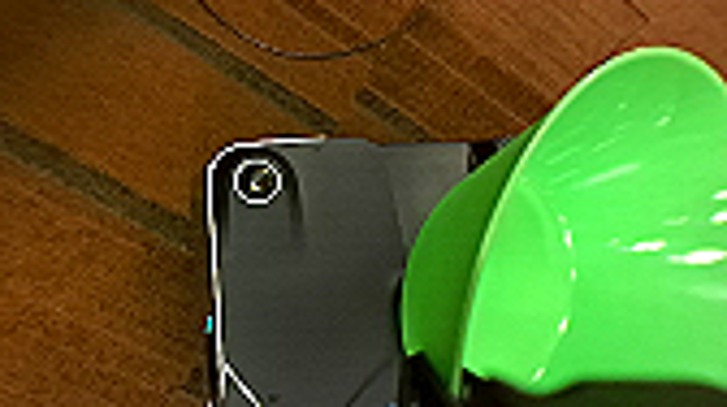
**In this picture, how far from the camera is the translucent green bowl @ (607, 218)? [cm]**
17.8cm

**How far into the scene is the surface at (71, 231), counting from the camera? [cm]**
63.5cm

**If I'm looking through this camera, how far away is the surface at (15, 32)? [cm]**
66.1cm

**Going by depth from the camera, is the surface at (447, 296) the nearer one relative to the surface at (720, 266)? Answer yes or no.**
yes

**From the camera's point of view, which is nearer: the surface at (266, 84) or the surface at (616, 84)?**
the surface at (616, 84)

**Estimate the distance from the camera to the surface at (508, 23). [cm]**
107.2cm

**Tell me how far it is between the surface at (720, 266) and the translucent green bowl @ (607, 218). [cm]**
4.7cm

